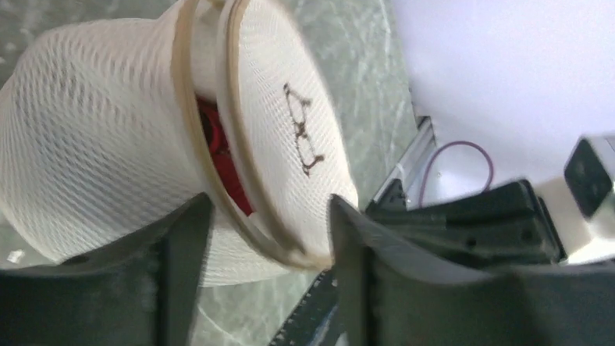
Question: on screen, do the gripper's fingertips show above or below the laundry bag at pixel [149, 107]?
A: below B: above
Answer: A

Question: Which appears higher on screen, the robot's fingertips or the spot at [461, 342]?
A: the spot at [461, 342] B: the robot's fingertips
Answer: B

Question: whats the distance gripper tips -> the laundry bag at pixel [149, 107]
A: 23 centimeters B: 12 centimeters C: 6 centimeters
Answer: C

